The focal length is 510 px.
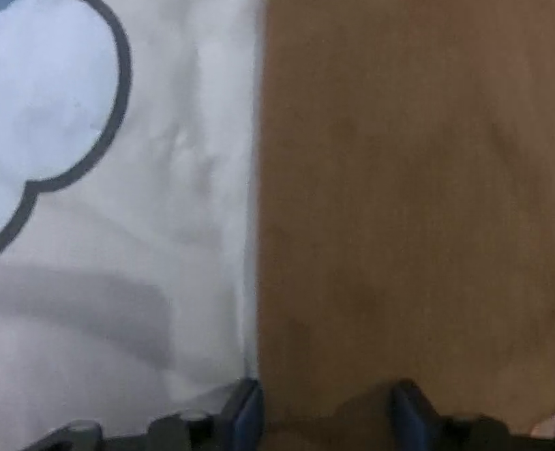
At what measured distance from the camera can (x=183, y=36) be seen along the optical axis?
0.144 metres

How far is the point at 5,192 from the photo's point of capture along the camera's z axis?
11.7cm

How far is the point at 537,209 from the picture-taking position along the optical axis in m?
0.213

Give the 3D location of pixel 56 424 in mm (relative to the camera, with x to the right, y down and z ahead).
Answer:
(-61, 51, 119)

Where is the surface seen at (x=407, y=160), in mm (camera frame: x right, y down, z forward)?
(45, -23, 172)

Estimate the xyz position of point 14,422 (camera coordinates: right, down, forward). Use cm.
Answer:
(-7.1, 4.9, 11.3)

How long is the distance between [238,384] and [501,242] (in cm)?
12.6

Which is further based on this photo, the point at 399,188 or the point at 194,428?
the point at 399,188

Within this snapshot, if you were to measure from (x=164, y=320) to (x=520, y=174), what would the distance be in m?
0.163

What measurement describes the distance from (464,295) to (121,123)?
140mm

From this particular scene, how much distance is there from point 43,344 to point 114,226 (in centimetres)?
3.7

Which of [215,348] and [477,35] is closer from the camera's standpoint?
[215,348]

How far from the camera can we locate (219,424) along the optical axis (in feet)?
0.362

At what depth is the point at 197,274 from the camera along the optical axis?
0.476 feet

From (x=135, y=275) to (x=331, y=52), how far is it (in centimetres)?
9.3

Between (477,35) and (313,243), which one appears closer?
(313,243)

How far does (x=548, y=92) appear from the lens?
22.2 centimetres

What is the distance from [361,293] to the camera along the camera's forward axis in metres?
0.163

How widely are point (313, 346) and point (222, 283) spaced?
0.035 m

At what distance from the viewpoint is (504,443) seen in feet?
0.266

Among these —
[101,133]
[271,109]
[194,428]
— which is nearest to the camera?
[194,428]

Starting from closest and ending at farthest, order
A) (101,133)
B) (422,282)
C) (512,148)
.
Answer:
(101,133)
(422,282)
(512,148)

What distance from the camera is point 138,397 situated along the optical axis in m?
0.133
